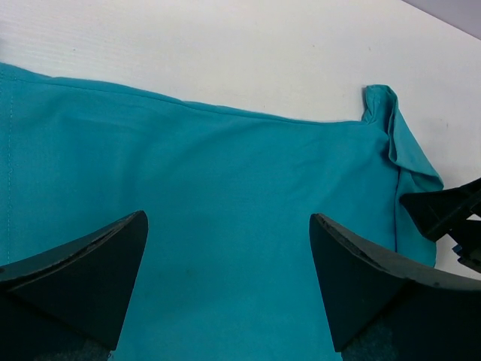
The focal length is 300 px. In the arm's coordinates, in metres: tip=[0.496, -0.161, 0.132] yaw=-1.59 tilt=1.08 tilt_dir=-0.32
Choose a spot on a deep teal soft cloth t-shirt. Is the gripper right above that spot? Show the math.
Deep teal soft cloth t-shirt: pixel (229, 182)
Where the gripper would land: (168, 217)
Offset right in the picture: about 0.055 m
Offset up in the picture: about 0.033 m
Picture right, in the arm's axes = (cos(yaw), sin(yaw)) = (cos(-1.59), sin(-1.59)) = (-0.019, -1.000)
Picture up, in the arm's axes = (-sin(yaw), cos(yaw)) = (1.000, -0.019)
Move = offset right * picture right + offset up * picture up = 0.055 * (-0.019, -1.000) + 0.033 * (1.000, -0.019) = (0.032, -0.056) m
New position = tip + move = (0.496, -0.161) + (0.032, -0.056) = (0.528, -0.217) m
Length of the move = sqrt(0.032^2 + (-0.056)^2) = 0.064 m
Lined up (within 0.02 m)? 0.064 >= 0.02, so no
